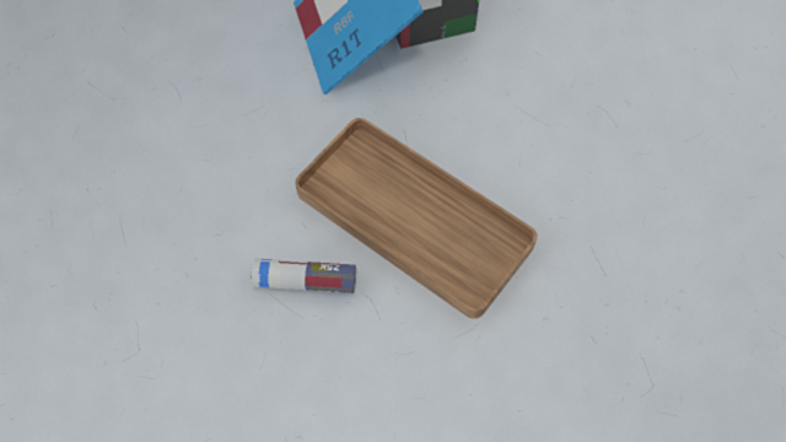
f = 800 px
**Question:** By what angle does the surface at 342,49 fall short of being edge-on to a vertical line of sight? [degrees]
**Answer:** 48°

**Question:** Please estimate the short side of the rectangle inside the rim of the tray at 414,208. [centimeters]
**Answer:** 6.8 centimetres

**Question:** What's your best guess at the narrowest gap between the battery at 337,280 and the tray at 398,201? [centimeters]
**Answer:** 1.9 centimetres

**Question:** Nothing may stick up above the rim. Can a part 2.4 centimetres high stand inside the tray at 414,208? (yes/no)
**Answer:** no

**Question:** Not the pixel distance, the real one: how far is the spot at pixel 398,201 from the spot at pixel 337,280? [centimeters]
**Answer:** 7.7 centimetres

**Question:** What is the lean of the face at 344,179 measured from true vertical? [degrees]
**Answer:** 90°

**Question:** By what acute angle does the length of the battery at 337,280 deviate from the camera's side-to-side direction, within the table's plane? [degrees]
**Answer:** 4°

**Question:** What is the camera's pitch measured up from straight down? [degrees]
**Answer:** 28°

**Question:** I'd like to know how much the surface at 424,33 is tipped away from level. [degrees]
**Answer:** 90°

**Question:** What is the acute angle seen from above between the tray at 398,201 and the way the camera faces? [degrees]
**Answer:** 52°

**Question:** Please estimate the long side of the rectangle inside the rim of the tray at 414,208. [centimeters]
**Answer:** 15.0 centimetres

